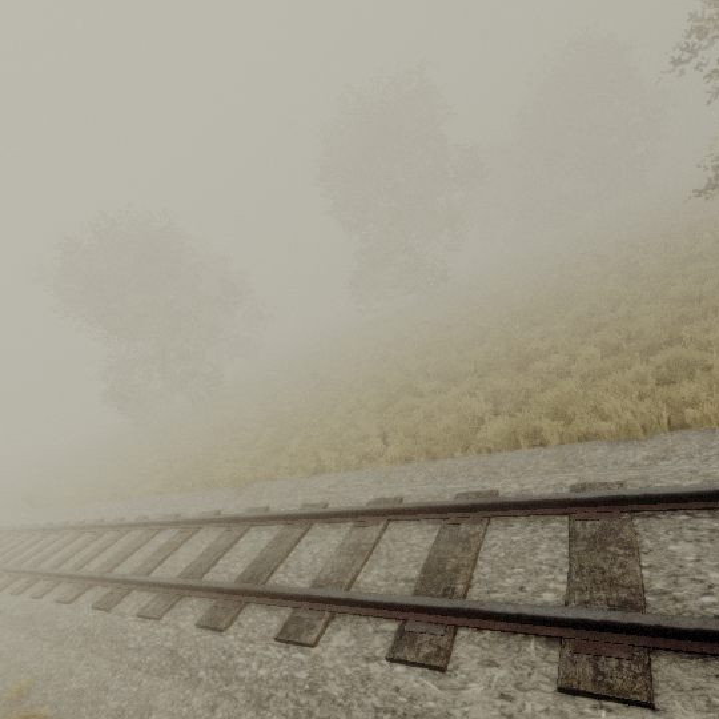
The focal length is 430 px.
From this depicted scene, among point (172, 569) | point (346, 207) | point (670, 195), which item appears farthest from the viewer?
point (670, 195)

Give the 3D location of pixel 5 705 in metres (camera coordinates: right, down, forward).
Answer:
(-4.74, 4.64, 5.27)

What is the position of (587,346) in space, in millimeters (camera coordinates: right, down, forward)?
(5202, -259, 10034)

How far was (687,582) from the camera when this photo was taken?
3.38 m

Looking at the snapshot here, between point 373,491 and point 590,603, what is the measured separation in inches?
150

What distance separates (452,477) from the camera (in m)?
6.57

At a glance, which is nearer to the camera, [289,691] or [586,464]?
[289,691]

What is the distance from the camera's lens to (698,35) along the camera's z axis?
11.5 metres

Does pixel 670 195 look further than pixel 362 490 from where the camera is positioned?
Yes

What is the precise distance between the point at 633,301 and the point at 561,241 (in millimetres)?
27115

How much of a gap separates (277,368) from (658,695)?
28457 mm

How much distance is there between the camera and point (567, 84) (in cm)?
3377

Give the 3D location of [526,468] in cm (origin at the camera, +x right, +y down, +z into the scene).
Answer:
(235, 155, 606)

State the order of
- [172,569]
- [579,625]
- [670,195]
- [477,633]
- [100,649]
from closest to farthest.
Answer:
[579,625] → [477,633] → [100,649] → [172,569] → [670,195]

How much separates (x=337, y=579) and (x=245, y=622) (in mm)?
1206

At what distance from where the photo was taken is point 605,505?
4.41m

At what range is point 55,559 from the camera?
9.34 meters

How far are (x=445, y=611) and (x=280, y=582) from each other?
8.09ft

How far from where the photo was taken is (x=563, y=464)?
5.82 meters

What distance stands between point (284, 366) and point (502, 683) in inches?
1037

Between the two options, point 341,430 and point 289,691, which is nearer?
point 289,691

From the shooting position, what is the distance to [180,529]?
27.1 ft
